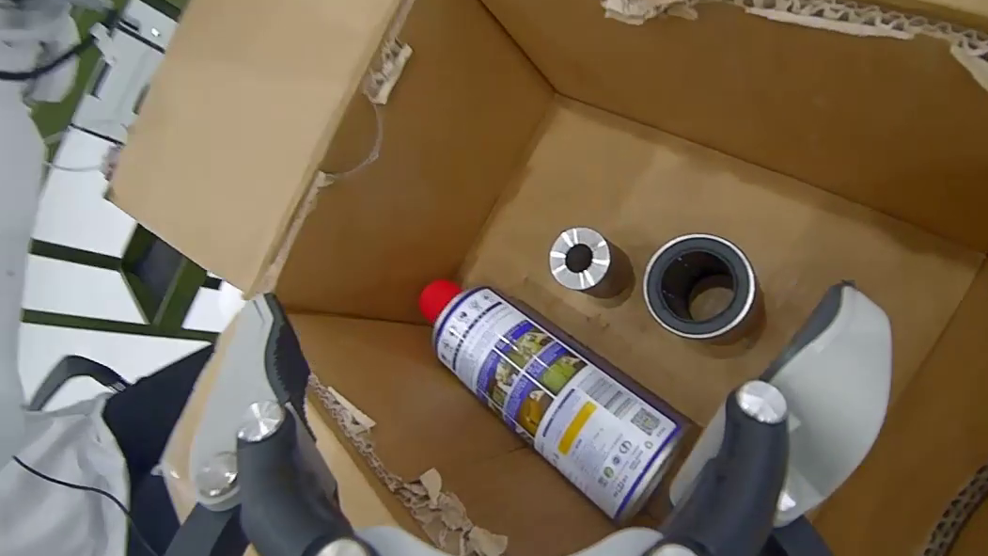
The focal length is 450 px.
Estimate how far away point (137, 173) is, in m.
0.258
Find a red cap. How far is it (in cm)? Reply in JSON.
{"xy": [439, 293], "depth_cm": 32.4}
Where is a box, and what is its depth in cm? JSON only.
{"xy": [844, 35], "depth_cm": 13.3}
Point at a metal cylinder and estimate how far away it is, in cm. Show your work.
Location: (589, 265)
Opposite edges: (551, 249), (633, 276)
Apparent size = sqrt((633 - 551)**2 + (276 - 249)**2) = 86 px
True size ~ 5.7 cm
Distance from the camera = focal length * true size / apparent size = 450 * 5.7 / 86 = 29.8 cm
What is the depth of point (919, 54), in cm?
12.3
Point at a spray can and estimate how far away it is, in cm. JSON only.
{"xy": [610, 435], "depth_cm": 22.9}
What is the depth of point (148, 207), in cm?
25.8
